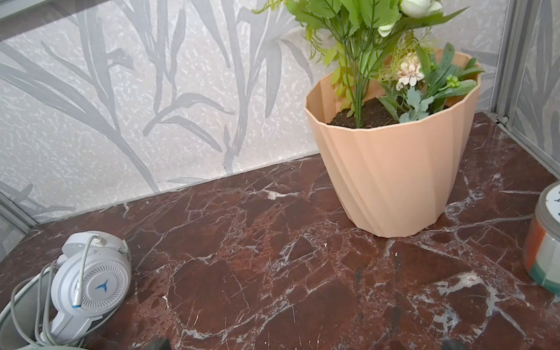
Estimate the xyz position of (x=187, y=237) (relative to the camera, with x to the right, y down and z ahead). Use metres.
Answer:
(-0.173, 0.112, 0.523)

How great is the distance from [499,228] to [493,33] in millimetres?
353

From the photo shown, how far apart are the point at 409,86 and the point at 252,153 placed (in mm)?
400

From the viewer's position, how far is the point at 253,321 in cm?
35.0

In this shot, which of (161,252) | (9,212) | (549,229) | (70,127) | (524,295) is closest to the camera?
(549,229)

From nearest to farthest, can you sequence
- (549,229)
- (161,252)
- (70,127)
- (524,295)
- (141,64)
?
(549,229) → (524,295) → (161,252) → (141,64) → (70,127)

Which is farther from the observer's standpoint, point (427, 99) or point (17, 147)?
point (17, 147)

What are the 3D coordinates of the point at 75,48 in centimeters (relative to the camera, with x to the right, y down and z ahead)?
(-37.6, -21.7, 55.4)

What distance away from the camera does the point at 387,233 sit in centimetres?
36.2

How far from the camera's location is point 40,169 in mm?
713

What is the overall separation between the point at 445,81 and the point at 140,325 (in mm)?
502

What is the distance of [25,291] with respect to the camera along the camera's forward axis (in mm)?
484

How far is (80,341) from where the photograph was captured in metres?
0.405

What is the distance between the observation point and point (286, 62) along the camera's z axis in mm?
542

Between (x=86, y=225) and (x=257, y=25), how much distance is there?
578mm

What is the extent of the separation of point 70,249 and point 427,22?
0.580m

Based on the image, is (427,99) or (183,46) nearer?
(427,99)

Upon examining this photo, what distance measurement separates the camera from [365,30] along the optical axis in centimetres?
31.5

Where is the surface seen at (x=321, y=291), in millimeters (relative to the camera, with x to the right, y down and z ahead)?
(56, 146, 348)

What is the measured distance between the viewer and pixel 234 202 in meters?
0.558

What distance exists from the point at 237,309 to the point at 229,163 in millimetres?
367

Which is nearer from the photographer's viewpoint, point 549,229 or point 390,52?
point 549,229

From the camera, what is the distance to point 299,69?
0.547 meters
